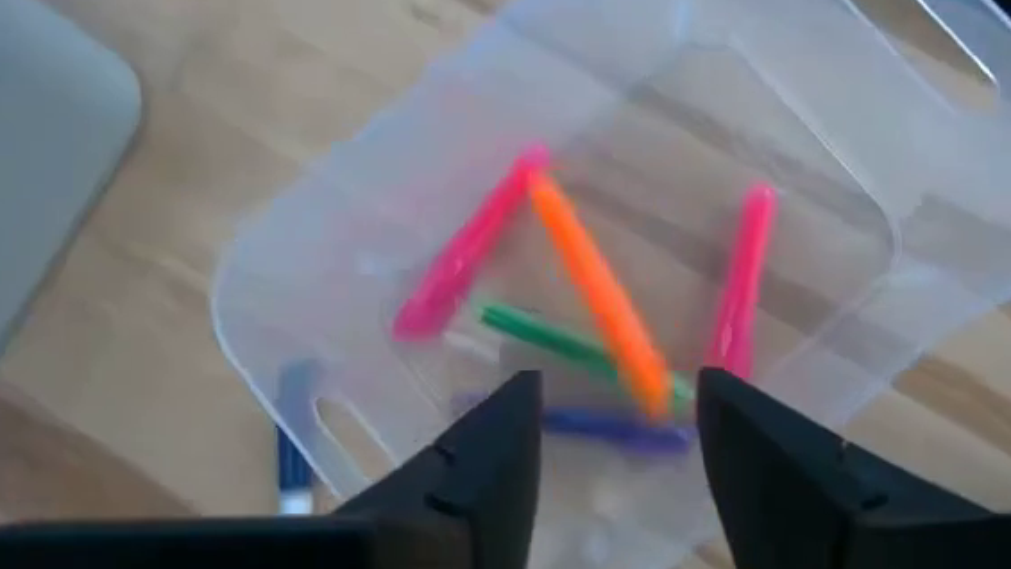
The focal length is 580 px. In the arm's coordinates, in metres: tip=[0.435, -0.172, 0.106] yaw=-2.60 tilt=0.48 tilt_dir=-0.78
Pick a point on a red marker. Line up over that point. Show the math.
Red marker: at (732, 342)
Where the gripper would land: (634, 372)
Offset right in the picture ≈ 0.035 m
Offset up in the picture ≈ 0.010 m
Picture right, in the arm's axes = (cos(yaw), sin(yaw)) = (cos(-2.60), sin(-2.60)) = (-0.857, -0.516)
Picture up, in the arm's axes = (-sin(yaw), cos(yaw)) = (0.516, -0.857)
Move = offset right × picture right + offset up × picture up = 0.035 × (-0.857, -0.516) + 0.010 × (0.516, -0.857) = (-0.025, -0.027) m
New position = tip + move = (0.435, -0.172) + (-0.025, -0.027) = (0.410, -0.199) m
Length of the move = √((-0.025)² + (-0.027)²) = 0.037 m
Already lined up (within 0.02 m)? 0.037 ≥ 0.02, so no
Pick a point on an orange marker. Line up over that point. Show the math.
Orange marker: at (641, 365)
Where the gripper would land: (634, 372)
Offset right in the picture ≈ 0.002 m
Offset up in the picture ≈ 0.002 m
Picture right, in the arm's axes = (cos(yaw), sin(yaw)) = (cos(-2.60), sin(-2.60)) = (-0.857, -0.516)
Picture up, in the arm's axes = (-sin(yaw), cos(yaw)) = (0.516, -0.857)
Move = offset right × picture right + offset up × picture up = 0.002 × (-0.857, -0.516) + 0.002 × (0.516, -0.857) = (-0.001, -0.003) m
New position = tip + move = (0.435, -0.172) + (-0.001, -0.003) = (0.434, -0.175) m
Length of the move = √((-0.001)² + (-0.003)²) = 0.003 m
Already lined up (within 0.02 m)? 0.003 < 0.02, so yes
